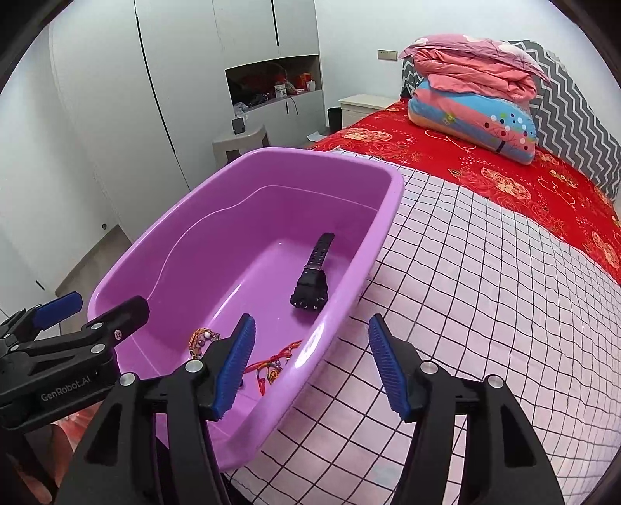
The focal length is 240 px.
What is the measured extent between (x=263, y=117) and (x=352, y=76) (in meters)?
0.914

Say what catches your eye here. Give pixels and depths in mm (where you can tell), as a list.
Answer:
- bracelets (272, 369)
- purple tub (248, 167): 348 mm
- black watch (313, 284): 325 mm

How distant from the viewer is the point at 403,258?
0.410m

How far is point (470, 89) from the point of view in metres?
0.618

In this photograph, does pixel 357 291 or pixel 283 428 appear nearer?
pixel 357 291

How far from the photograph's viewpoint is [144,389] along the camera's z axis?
0.222 ft

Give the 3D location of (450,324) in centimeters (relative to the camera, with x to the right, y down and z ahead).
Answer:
(21.9, 9.5, 32.4)

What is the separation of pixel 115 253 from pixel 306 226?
1.744 m

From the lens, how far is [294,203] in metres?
0.393

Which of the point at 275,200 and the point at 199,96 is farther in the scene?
the point at 199,96

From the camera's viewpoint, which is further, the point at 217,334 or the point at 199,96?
the point at 199,96

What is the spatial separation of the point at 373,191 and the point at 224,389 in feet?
0.952

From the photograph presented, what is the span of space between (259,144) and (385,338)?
1330mm

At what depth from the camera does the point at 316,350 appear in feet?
0.459

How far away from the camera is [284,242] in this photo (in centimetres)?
45.9

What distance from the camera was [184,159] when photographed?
126.1cm

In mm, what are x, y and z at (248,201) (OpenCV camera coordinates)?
(-105, -104, 375)

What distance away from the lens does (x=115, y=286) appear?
210 millimetres
